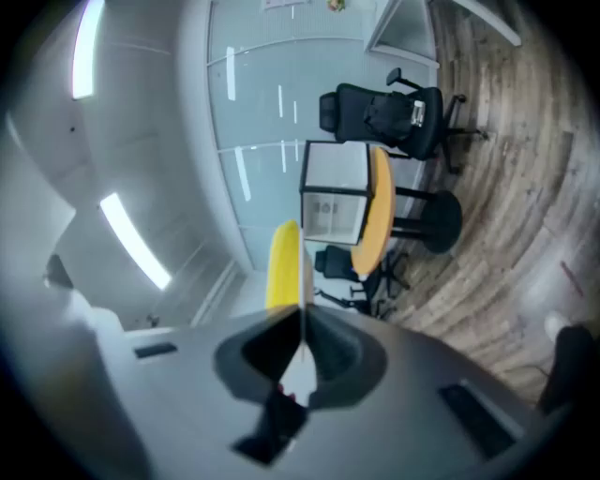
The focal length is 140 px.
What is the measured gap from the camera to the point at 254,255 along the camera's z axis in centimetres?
243.2

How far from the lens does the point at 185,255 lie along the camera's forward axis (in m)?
2.187

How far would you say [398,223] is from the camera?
77.6 cm

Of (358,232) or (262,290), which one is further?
(262,290)

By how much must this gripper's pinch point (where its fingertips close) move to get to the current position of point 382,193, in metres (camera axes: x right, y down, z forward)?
(0.431, -0.281, 0.560)

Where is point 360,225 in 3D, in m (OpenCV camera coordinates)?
(0.403, -0.080, 0.934)

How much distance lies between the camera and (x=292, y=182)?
1.509 m

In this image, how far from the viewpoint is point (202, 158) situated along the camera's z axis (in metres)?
1.488

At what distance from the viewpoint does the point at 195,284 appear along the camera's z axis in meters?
2.224

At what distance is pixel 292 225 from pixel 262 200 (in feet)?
5.616

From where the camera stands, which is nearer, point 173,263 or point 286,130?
point 286,130

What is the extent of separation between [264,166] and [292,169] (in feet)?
1.035

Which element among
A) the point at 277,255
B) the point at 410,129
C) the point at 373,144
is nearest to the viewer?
the point at 277,255

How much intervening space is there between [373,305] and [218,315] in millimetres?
2610

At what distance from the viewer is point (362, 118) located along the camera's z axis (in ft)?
2.847

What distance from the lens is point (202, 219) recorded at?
2146 mm

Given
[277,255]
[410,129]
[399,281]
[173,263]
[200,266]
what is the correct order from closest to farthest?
[277,255] → [410,129] → [399,281] → [173,263] → [200,266]

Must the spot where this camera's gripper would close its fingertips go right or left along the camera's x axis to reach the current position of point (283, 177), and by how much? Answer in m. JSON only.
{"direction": "left", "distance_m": 0.201}

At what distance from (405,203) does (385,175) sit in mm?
1067

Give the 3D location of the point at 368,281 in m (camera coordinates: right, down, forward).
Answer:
(0.781, 0.526, 1.523)

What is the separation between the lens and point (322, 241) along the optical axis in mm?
1058

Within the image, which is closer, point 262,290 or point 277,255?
point 277,255

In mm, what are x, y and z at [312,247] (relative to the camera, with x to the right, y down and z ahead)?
(149, 145, 2016)

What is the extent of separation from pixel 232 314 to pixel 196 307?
2.513 feet

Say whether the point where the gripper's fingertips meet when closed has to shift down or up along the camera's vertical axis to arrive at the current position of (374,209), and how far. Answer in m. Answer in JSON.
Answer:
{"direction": "up", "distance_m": 0.218}

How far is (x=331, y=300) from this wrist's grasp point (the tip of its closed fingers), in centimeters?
185.2

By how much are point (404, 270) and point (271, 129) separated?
2093mm
